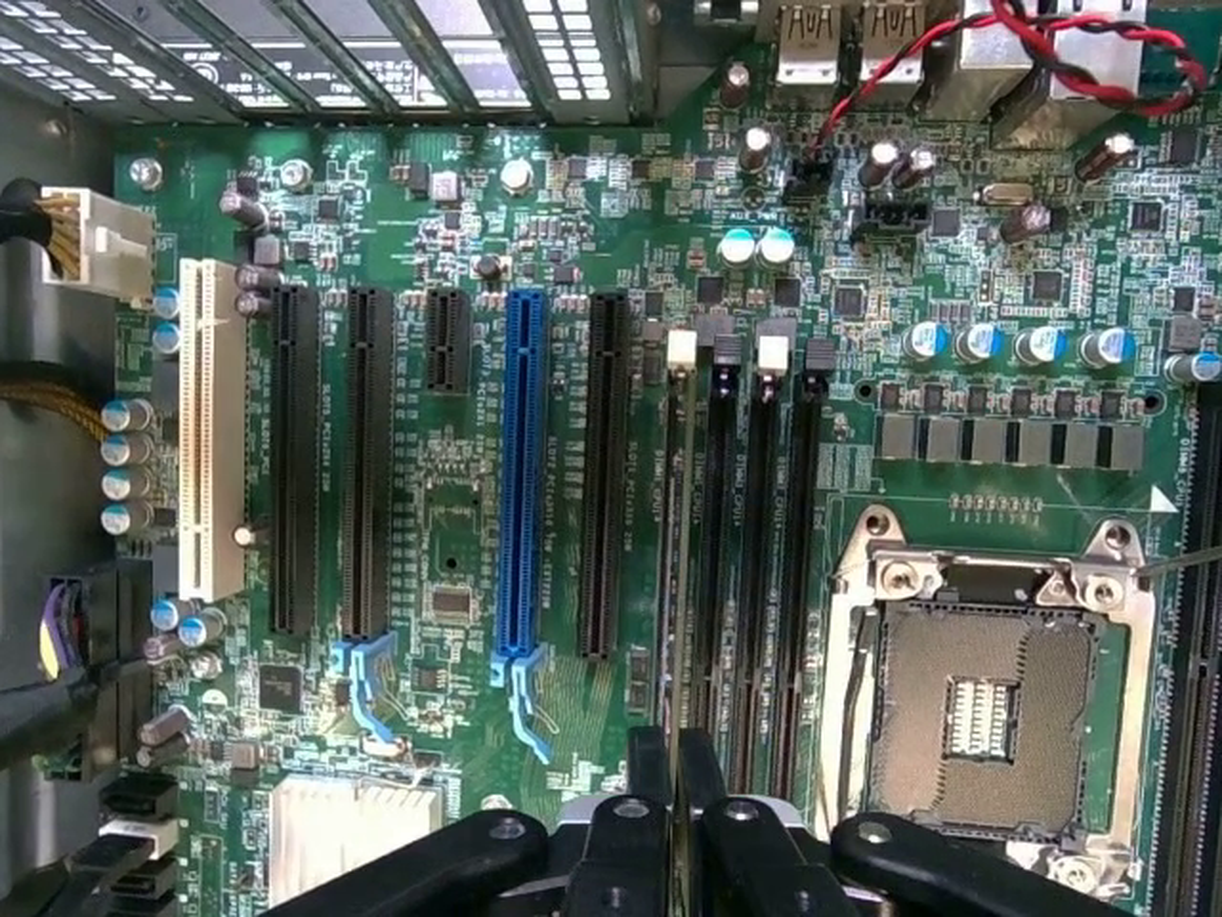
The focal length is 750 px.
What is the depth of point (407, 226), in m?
0.193
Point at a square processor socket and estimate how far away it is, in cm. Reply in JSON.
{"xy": [982, 682], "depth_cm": 18.5}
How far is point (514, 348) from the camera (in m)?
0.184
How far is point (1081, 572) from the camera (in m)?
0.177
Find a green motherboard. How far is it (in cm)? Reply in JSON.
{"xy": [631, 211], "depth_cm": 18.7}
